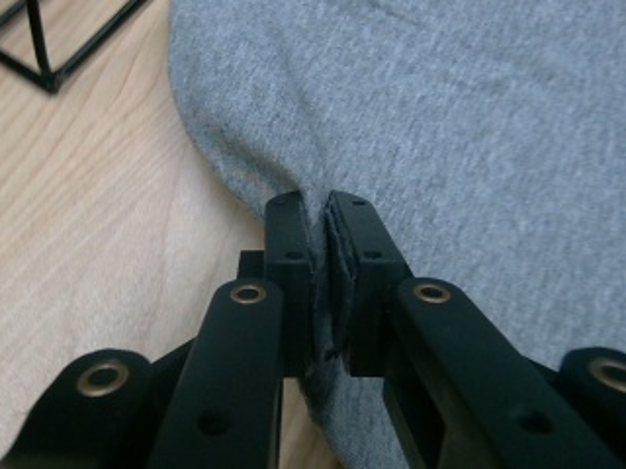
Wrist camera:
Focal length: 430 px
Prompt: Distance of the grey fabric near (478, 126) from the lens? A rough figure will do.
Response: 13 centimeters

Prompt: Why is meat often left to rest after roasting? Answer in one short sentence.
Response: Resting helps the meat keep its juices when it is cut.

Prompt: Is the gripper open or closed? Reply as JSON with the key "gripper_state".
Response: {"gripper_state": "closed"}

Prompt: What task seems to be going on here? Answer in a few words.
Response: Gripping or folding a cloth

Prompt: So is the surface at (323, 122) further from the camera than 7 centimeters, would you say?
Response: yes

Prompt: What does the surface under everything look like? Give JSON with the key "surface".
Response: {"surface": "light wood-grain surface"}

